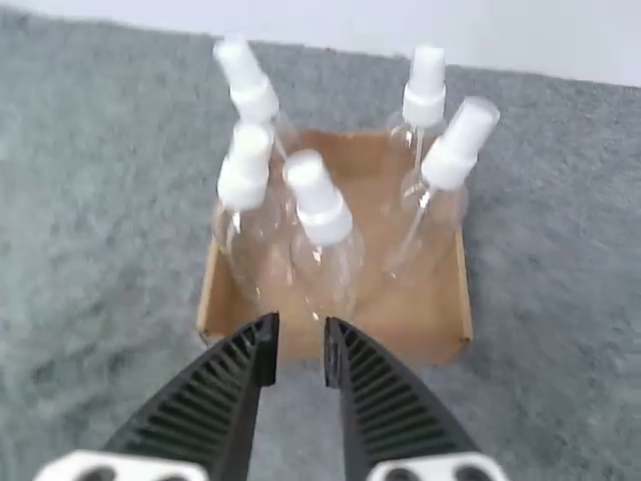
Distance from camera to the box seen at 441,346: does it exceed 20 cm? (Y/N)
Y
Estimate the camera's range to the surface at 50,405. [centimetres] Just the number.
32.0
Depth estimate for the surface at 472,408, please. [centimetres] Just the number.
32.0
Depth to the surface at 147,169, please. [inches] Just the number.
16.8
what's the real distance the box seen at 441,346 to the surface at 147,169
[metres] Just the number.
0.306
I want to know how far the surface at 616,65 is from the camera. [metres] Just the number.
0.450
